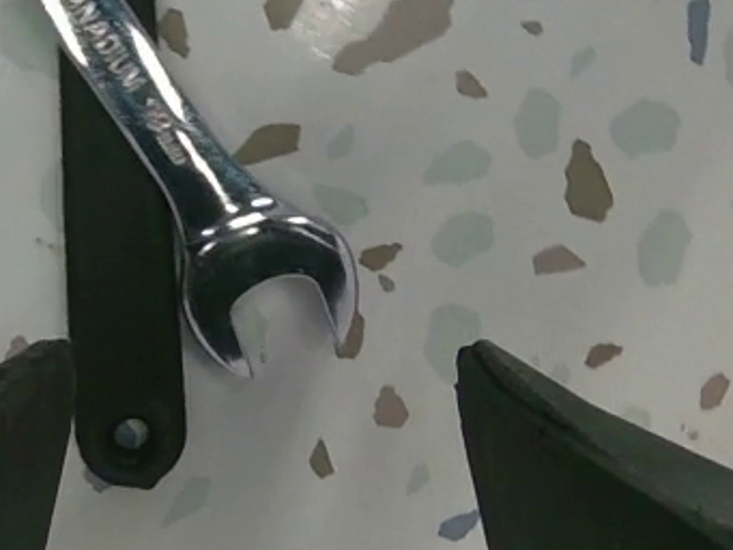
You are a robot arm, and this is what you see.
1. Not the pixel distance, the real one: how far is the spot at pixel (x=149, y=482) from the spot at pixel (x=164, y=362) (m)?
About 0.03 m
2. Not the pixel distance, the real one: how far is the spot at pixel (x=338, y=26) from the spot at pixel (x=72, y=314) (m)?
About 0.09 m
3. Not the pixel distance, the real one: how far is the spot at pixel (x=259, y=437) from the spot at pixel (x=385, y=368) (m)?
About 0.03 m
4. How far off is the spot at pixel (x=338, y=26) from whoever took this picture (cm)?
About 19 cm
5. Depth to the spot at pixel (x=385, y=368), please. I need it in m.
About 0.20 m
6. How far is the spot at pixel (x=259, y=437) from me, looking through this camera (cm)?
About 20 cm
